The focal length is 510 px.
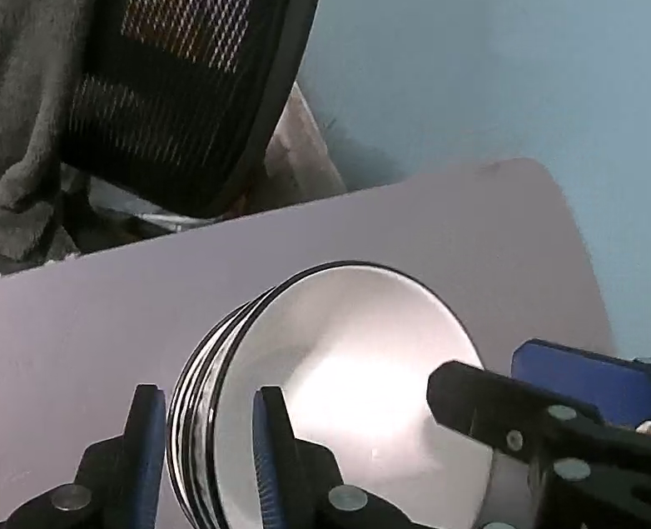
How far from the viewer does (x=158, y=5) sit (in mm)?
244

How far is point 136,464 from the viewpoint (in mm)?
87

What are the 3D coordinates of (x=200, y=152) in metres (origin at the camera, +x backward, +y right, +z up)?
(-0.299, -0.075, 0.068)

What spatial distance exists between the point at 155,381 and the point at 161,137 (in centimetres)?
17.7

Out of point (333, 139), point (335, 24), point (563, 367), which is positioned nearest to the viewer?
point (563, 367)

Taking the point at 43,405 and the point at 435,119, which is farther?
the point at 435,119

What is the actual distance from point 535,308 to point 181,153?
0.26 metres

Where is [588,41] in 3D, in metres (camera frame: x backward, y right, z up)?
(-0.321, 0.206, 0.160)

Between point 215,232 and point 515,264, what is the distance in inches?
8.00

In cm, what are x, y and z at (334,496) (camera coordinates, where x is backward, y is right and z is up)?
(-8.2, 0.3, -4.0)

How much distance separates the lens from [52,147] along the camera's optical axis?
32.5cm

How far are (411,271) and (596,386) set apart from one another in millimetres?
153

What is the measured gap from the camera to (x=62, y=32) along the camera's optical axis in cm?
24.9

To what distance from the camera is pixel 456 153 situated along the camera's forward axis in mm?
481

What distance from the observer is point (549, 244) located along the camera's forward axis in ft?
1.16

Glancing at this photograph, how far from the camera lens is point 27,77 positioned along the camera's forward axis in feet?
0.90

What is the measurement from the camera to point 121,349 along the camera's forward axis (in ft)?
0.69

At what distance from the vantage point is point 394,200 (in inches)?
11.71

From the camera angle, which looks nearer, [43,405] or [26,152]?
[43,405]

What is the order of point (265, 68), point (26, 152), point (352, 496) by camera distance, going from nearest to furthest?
point (352, 496), point (265, 68), point (26, 152)

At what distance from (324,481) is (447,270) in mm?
226

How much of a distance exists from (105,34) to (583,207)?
368 millimetres

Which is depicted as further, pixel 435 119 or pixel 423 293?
pixel 435 119
